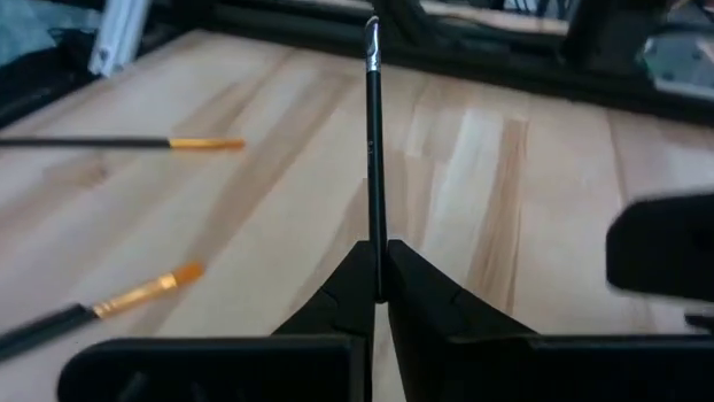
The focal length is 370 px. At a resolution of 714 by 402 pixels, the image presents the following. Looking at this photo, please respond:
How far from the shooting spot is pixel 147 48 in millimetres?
327

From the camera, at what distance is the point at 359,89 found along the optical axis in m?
0.295

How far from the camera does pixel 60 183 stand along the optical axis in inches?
8.10

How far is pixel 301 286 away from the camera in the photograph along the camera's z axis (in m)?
0.165

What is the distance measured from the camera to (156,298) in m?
0.158

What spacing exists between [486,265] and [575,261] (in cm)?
4.5

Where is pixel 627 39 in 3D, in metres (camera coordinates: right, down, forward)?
(0.184, -0.110, 0.254)

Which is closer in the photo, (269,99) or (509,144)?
(509,144)

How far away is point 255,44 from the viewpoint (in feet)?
1.148

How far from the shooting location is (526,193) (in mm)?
215

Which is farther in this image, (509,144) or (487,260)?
(509,144)

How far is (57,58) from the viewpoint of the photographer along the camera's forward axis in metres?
0.299

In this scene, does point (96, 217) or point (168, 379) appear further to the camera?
point (96, 217)

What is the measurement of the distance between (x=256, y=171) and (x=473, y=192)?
126 mm

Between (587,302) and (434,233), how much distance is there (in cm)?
7.3

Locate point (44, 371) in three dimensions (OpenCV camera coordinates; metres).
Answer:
(-0.115, 0.062, 0.134)

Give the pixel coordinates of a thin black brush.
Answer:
(372, 144)

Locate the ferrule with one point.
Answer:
(372, 46)

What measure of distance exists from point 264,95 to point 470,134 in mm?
154
